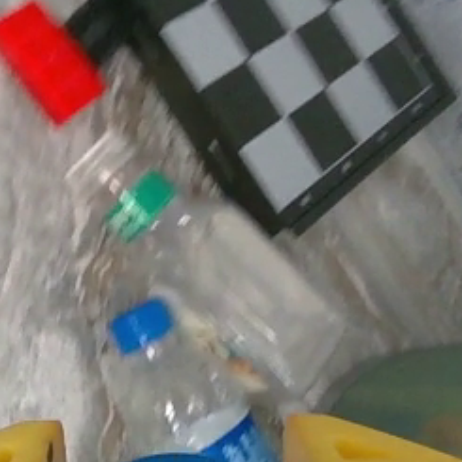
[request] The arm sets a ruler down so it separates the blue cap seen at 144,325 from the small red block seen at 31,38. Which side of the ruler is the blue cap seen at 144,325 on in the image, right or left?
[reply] right
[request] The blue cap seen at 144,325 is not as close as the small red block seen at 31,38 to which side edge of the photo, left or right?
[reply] left
